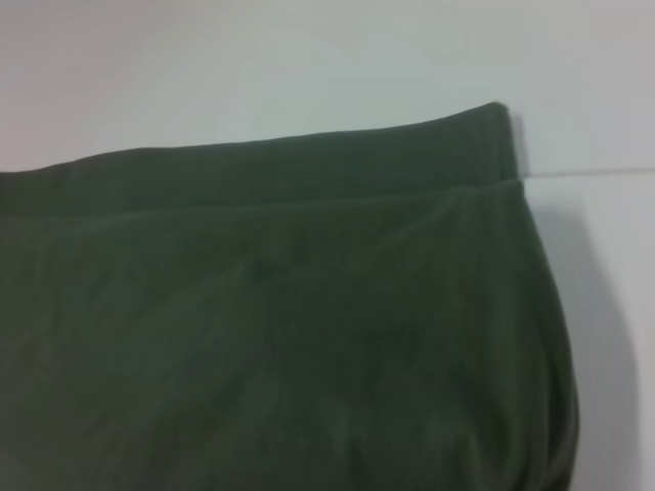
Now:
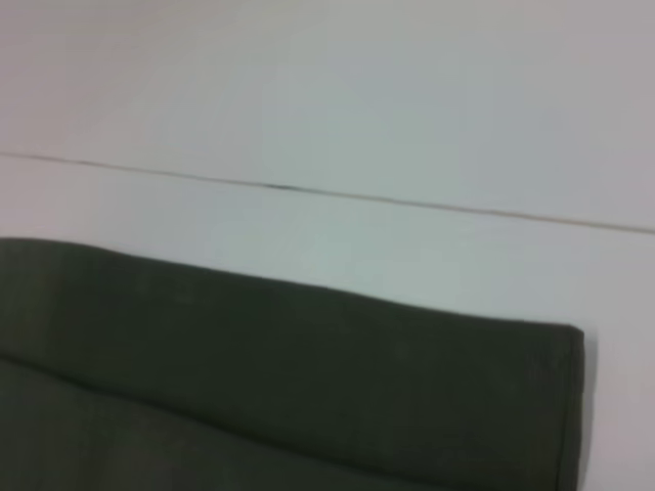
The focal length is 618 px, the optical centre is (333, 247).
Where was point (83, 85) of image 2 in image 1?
[61, 133]
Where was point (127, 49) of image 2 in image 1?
[99, 99]
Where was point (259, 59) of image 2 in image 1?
[211, 89]
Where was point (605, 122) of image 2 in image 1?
[510, 90]
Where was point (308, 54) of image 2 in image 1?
[253, 78]
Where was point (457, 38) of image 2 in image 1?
[382, 43]
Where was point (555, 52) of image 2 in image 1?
[468, 41]
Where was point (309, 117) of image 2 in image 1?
[252, 127]
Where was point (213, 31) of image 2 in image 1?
[172, 73]
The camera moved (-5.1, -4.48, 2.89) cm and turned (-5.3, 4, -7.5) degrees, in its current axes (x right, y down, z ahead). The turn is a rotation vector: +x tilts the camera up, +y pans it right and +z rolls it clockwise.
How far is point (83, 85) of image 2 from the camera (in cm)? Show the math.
In image 1: (61, 133)
Lens distortion: small
Corrected for the turn = (61, 133) rotated by (5.3, -4, 7.5) degrees = (23, 28)
Disparity in x = 23 - 83 = -60 px
Pixels from centre = 23 - 333 = -310 px
Depth = (focal length × move right - pixels from centre × move ahead) / disparity = (618 × (-5.1) - (-310) × 2.89) / (-60) = (-3151.8 - (-895.9)) / (-60) = -2255.9 / (-60) = 37.6 cm
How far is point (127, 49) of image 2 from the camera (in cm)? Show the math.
In image 1: (99, 99)
Lens distortion: small
Corrected for the turn = (99, 99) rotated by (5.3, -4, 7.5) degrees = (67, -3)
Disparity in x = 67 - 127 = -60 px
Pixels from centre = 67 - 333 = -266 px
Depth = (focal length × move right - pixels from centre × move ahead) / disparity = (618 × (-5.1) - (-266) × 2.89) / (-60) = (-3151.8 - (-768.74)) / (-60) = -2383.06 / (-60) = 39.7 cm
